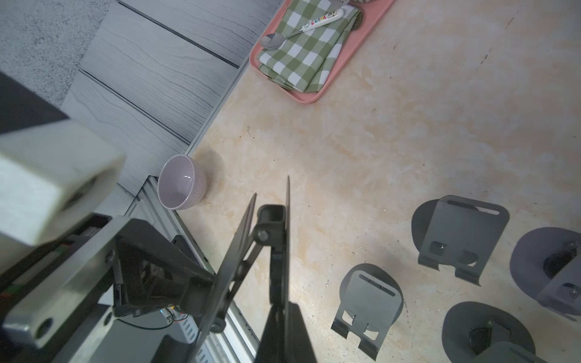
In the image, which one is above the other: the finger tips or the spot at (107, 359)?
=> The finger tips
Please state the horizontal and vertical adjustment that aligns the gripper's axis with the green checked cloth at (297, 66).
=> 18 mm right, then 117 mm up
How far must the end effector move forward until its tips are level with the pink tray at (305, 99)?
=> Around 371 mm
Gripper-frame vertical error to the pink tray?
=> 63 mm up
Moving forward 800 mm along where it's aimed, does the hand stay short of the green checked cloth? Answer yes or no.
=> No
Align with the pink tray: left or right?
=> Right
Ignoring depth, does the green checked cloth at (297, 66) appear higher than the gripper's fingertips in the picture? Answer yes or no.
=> Yes
